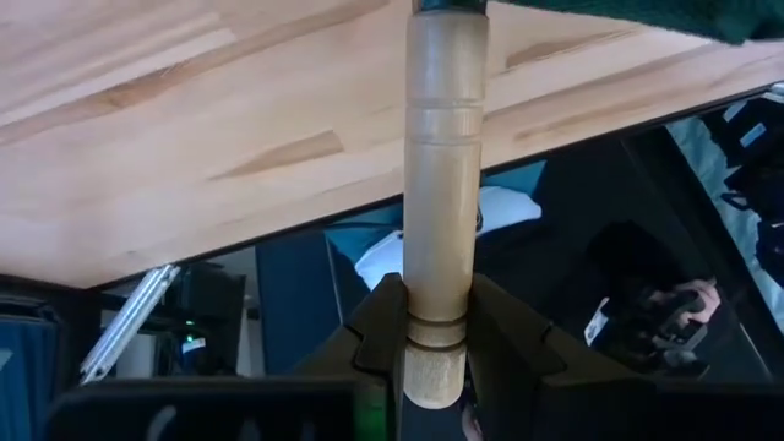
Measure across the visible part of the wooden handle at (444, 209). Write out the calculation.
True span ~ 1.6 cm
Edge pixels: (404, 208), (475, 210)
Apparent span = sqrt((475 - 404)**2 + (210 - 208)**2) = 71 px
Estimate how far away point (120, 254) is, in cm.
39.3
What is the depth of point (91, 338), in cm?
42.8
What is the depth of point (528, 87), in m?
0.297
